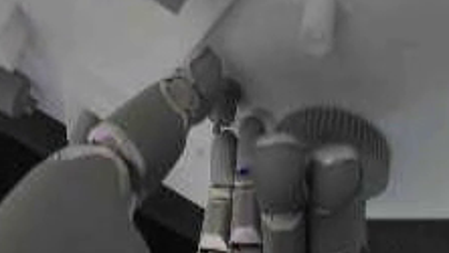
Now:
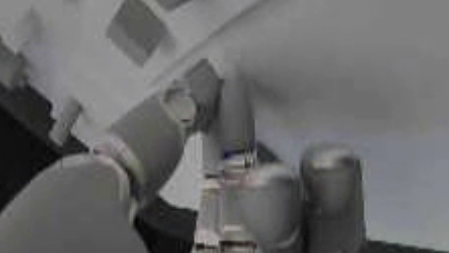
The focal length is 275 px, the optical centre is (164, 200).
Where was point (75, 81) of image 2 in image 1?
[85, 85]
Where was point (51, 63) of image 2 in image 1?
[54, 73]
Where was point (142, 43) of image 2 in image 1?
out of view
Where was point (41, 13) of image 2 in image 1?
[28, 5]
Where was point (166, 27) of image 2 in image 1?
out of view
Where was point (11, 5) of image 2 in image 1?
out of view
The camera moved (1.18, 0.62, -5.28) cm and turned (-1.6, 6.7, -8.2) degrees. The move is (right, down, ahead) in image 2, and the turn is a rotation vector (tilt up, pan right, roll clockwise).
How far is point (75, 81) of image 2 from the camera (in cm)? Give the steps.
Same point in image 1: (85, 85)
Lens distortion: too large to triangulate
Depth by eye ≈ 22.4 cm
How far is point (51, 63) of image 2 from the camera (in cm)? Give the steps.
Same point in image 1: (54, 73)
Lens distortion: too large to triangulate
Depth by eye ≈ 23.0 cm
